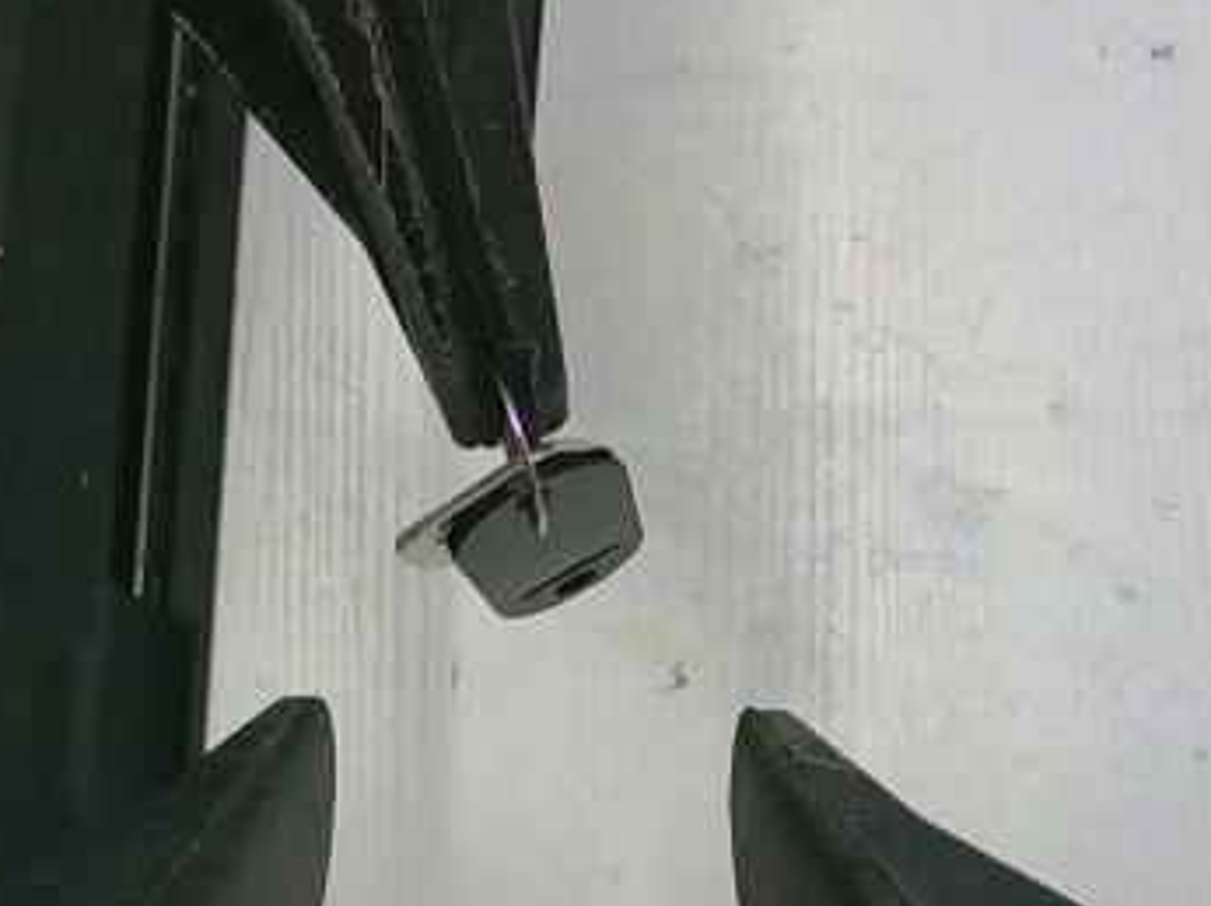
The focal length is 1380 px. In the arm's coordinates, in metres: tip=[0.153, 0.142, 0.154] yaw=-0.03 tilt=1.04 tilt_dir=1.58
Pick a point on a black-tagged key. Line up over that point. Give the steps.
Black-tagged key: at (519, 561)
Where the gripper would land: (585, 780)
Offset right in the image ≈ -0.001 m
Offset up in the image ≈ 0.021 m
Image right, in the arm's axes = (cos(yaw), sin(yaw)) = (cos(-0.03), sin(-0.03)) = (1.000, -0.030)
Image up, in the arm's axes = (-sin(yaw), cos(yaw)) = (0.030, 1.000)
Move = offset right × image right + offset up × image up = -0.001 × (1.000, -0.030) + 0.021 × (0.030, 1.000) = (0.000, 0.021) m
New position = tip + move = (0.153, 0.142) + (0.000, 0.021) = (0.153, 0.163) m
Length of the move = √(0.000² + 0.021²) = 0.021 m
Lined up before the move (within 0.02 m)? 0.021 ≥ 0.02, so no
